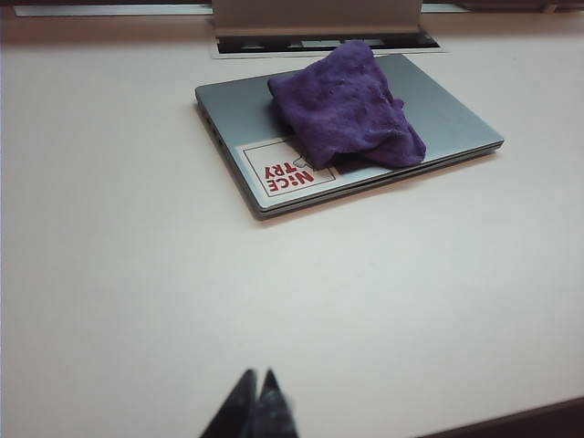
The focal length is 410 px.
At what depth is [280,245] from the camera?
39.7 cm

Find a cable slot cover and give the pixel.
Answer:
[315, 18]

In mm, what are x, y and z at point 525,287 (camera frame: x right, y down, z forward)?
(208, 63, 385)

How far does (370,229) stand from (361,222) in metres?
0.012

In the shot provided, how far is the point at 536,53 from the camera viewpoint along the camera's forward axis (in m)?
0.730

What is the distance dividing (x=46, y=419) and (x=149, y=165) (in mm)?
265

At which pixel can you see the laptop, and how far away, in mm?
(447, 115), 539 mm

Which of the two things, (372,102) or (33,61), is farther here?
(33,61)

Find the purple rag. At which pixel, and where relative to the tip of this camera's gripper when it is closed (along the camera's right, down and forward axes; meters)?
[348, 107], offset (0.061, -0.160, 0.352)

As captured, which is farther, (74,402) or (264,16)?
(264,16)

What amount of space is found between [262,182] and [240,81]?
19.7 centimetres

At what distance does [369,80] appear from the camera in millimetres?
472

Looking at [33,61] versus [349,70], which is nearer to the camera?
[349,70]

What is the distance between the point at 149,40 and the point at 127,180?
1.069 feet

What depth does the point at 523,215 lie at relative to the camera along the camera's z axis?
450mm

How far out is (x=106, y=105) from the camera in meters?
0.531

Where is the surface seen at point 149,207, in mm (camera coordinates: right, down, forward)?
(-152, -13, 418)

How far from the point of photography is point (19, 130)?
0.486 m

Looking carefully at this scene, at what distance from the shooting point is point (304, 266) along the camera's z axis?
0.382 metres

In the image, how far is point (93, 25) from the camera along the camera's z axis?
679mm
